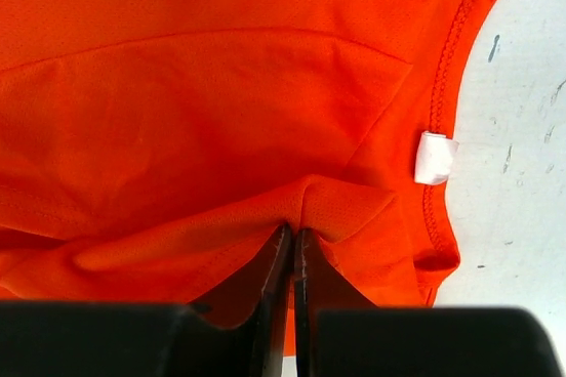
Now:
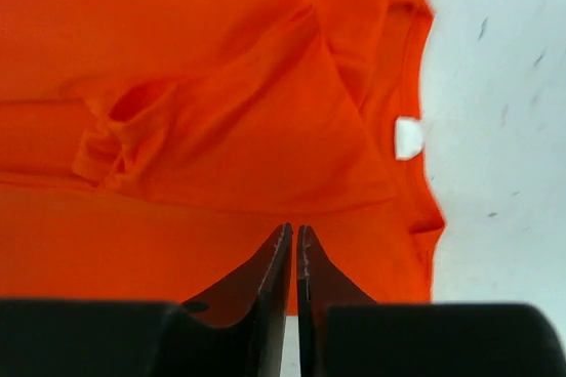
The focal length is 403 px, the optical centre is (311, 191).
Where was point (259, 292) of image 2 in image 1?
on the gripper
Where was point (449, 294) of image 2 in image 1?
hidden
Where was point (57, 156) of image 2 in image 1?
out of view
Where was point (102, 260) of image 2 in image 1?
hidden
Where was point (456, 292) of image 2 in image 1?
hidden
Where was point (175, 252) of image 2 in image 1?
hidden
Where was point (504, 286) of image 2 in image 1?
hidden
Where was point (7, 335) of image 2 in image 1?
on the gripper
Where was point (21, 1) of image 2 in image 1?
out of view
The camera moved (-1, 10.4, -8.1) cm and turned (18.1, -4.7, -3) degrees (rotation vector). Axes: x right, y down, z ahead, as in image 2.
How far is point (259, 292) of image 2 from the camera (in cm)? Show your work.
In image 1: it moves with the camera, so can't triangulate
Estimated depth ≈ 8.6 cm
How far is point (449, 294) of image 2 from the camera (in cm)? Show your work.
In image 1: hidden, so can't triangulate
Estimated depth ≈ 29.2 cm
